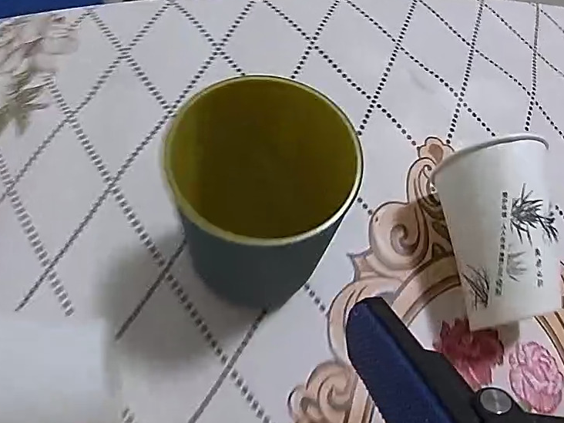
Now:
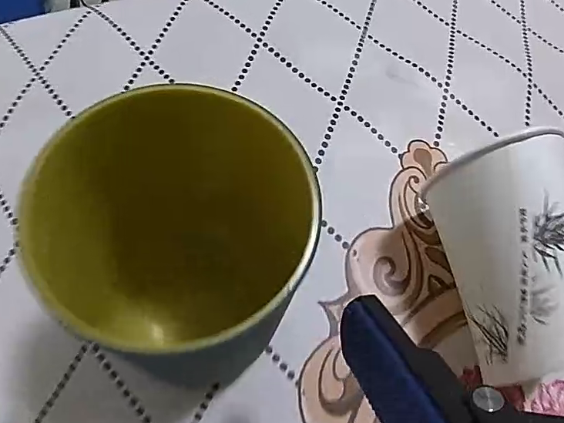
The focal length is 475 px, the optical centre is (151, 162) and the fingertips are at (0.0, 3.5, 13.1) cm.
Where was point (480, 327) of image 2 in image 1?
[469, 282]
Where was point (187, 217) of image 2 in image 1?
[258, 174]
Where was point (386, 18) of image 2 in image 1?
[417, 35]
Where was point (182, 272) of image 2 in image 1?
[244, 220]
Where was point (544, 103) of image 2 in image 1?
[542, 118]
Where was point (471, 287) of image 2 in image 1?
[465, 251]
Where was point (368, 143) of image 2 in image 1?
[393, 136]
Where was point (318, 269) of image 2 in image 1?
[348, 228]
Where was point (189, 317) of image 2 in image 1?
[246, 256]
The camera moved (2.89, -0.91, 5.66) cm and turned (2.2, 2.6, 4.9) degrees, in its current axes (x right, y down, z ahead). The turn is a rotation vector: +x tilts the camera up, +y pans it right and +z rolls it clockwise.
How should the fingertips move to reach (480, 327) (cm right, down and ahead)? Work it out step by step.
Match in image 1: (469, 282)
Lens distortion: too large to triangulate
Depth ≈ 14.0 cm
Right of the camera ≈ 12.5 cm
Down from the camera ≈ 6.3 cm
From the fingertips = (right, down, depth) − fingertips = (12.5, 6.3, 14.0) − (0.0, 3.5, 13.1) = (12.5, 2.8, 0.9) cm
Would the fingertips close on that exact spot? no
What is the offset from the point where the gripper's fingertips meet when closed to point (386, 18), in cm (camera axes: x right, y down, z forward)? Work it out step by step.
Match in image 1: (417, 35)
Lens distortion: too large to triangulate
Depth ≈ 26.8 cm
Right of the camera ≈ 15.1 cm
Down from the camera ≈ -9.2 cm
From the fingertips = (right, down, depth) − fingertips = (15.1, -9.2, 26.8) − (0.0, 3.5, 13.1) = (15.1, -12.7, 13.7) cm
Would the fingertips close on that exact spot? no
